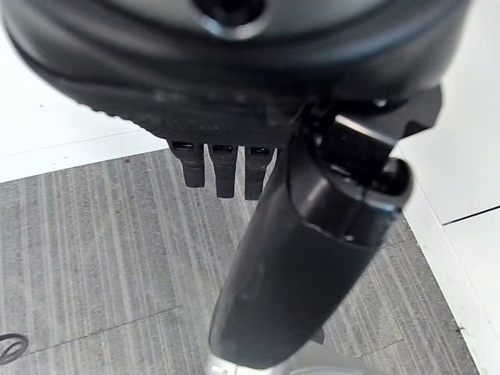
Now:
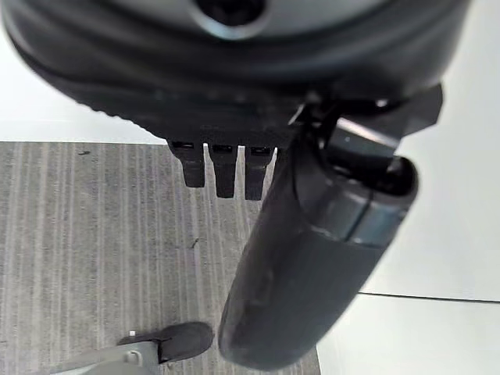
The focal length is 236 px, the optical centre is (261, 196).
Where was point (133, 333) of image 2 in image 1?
hidden
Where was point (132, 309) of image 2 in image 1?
hidden
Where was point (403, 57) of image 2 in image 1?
on the gripper
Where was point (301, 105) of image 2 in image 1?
on the gripper
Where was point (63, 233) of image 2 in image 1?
[188, 215]
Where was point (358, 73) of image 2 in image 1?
on the gripper
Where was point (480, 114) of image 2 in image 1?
out of view
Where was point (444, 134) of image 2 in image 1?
out of view
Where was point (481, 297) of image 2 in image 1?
out of view
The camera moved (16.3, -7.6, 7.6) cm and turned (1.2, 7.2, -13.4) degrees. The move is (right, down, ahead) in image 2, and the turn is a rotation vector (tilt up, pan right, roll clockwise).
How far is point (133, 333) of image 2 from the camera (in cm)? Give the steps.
Same point in image 1: hidden, so can't triangulate
Depth by eye ≈ 51.6 cm
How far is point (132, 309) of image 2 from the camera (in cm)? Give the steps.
Same point in image 1: hidden, so can't triangulate
Depth by eye ≈ 52.7 cm
